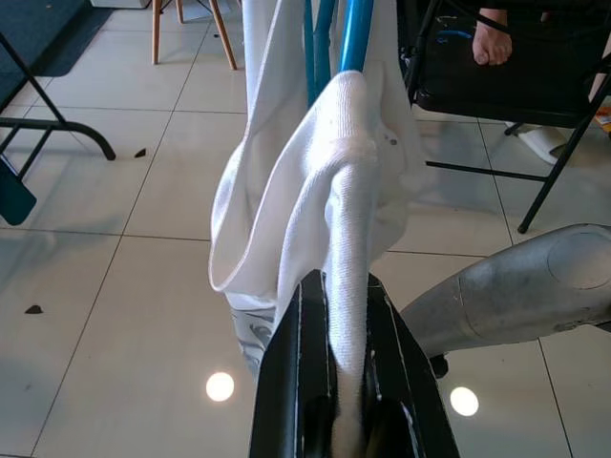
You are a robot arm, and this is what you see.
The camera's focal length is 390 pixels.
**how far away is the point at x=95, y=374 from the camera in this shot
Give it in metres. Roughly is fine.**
I'd say 0.87m.

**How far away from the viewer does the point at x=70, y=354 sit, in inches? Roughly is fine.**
I'd estimate 35in.

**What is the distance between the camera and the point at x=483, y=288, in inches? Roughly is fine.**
Roughly 16in from the viewpoint.

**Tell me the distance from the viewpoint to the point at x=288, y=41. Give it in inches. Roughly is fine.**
It's 6in away.

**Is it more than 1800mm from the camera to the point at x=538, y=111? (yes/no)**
no

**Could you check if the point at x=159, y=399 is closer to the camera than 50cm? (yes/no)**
no

